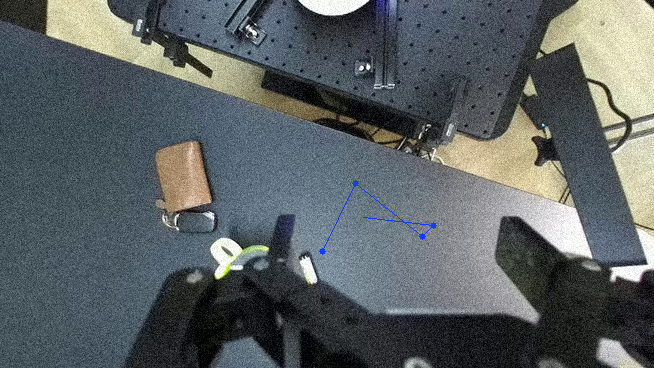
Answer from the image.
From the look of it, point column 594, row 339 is 7.9 cm from the camera.
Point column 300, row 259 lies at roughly 65.0 cm from the camera.
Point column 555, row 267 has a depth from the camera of 12.3 cm.
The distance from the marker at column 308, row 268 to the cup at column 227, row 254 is 13.8 cm.
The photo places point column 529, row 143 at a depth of 136.5 cm.
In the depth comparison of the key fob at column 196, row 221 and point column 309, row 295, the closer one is point column 309, row 295.
